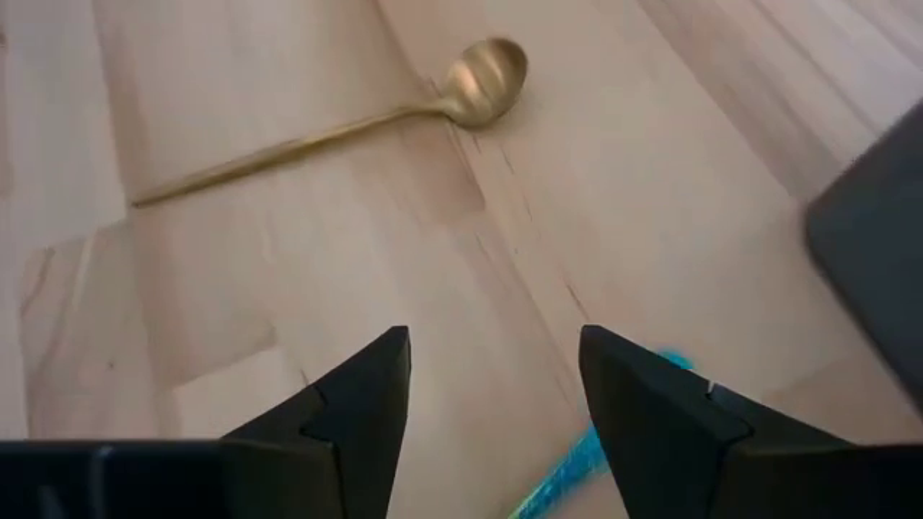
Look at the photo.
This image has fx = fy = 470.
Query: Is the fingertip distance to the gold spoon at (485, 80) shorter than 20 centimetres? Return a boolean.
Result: true
